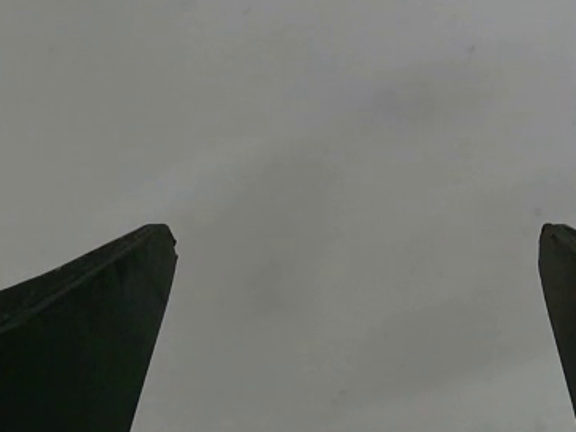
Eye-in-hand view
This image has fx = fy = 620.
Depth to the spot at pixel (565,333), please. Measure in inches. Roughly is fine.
It's about 5 in away.
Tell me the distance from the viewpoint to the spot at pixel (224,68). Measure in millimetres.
The depth is 257 mm.
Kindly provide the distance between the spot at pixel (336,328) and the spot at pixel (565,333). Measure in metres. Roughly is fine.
About 0.17 m.
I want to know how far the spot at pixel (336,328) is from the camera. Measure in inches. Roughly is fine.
It's about 11 in away.
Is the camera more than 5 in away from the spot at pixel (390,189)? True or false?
true
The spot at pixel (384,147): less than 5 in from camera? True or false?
false
